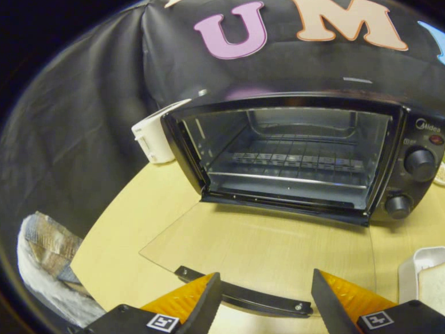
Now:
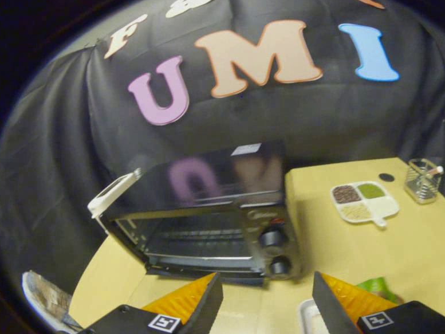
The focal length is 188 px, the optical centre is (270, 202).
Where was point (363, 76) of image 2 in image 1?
[444, 62]
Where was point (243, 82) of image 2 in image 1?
[331, 34]
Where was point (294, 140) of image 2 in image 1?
hidden
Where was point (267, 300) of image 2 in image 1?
[363, 246]
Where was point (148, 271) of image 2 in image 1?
[204, 199]
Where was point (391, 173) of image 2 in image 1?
out of view
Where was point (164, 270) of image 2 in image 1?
[229, 198]
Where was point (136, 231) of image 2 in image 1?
[204, 143]
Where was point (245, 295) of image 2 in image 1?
[336, 237]
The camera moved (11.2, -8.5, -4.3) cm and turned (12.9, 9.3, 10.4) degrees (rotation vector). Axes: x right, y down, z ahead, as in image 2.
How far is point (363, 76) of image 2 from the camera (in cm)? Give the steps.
In image 1: (444, 62)
Lens distortion: too large to triangulate
Depth by eye ≈ 41.8 cm
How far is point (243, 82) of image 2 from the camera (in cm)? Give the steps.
In image 1: (331, 34)
Lens distortion: too large to triangulate
Depth by eye ≈ 48.0 cm
